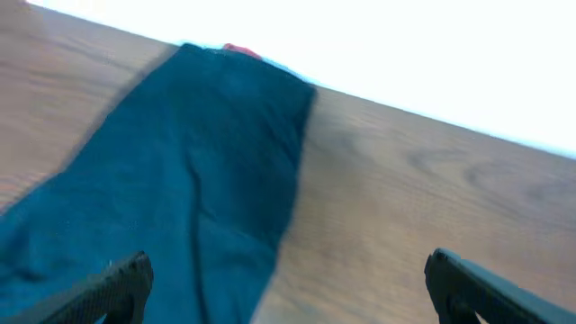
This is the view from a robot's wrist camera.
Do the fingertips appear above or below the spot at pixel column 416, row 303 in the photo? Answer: Above.
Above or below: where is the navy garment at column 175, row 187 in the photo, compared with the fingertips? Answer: Above.
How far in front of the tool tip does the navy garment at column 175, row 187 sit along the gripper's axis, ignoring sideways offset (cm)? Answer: 20.2 centimetres.
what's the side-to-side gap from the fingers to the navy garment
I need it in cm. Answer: 12.5 centimetres left.
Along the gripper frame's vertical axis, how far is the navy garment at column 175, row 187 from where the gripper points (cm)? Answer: 9.2 centimetres down.
